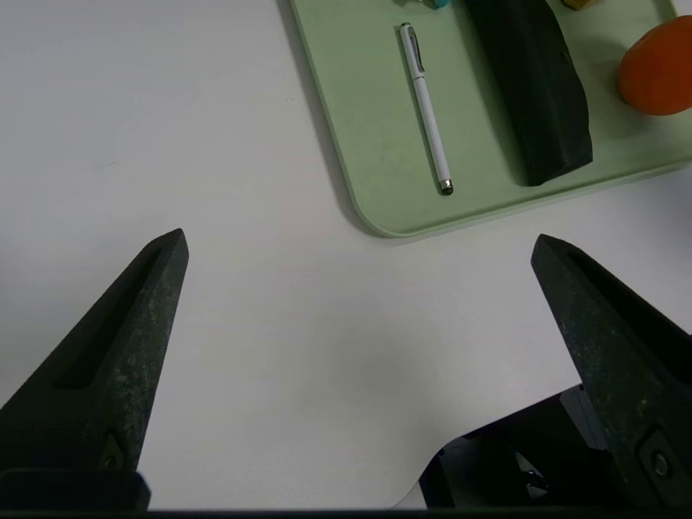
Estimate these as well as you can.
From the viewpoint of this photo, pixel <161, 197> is 29 cm away.
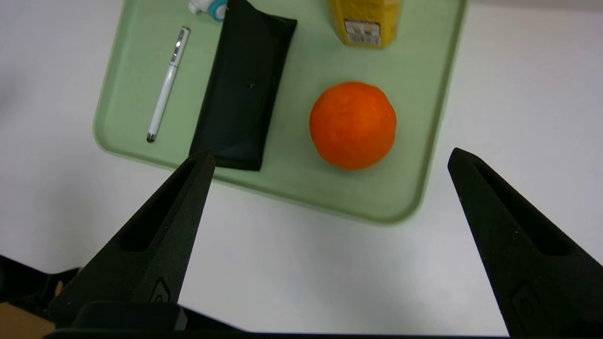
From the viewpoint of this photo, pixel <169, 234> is 8 cm away.
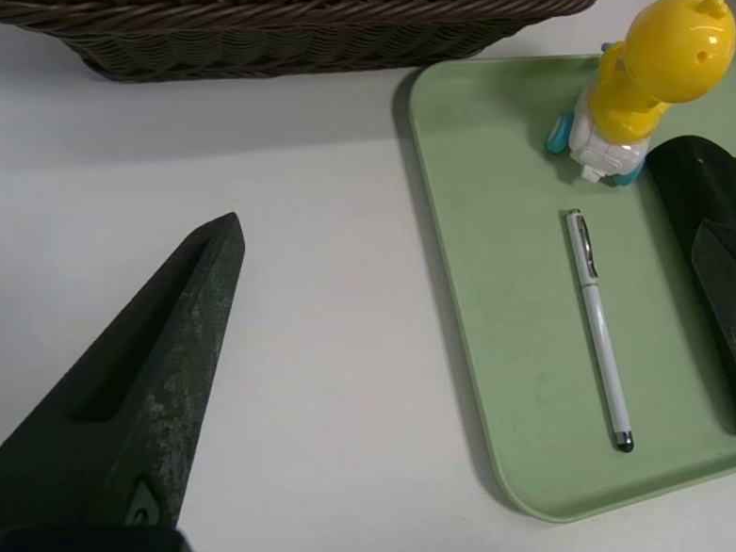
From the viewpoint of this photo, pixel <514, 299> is 33 cm away.
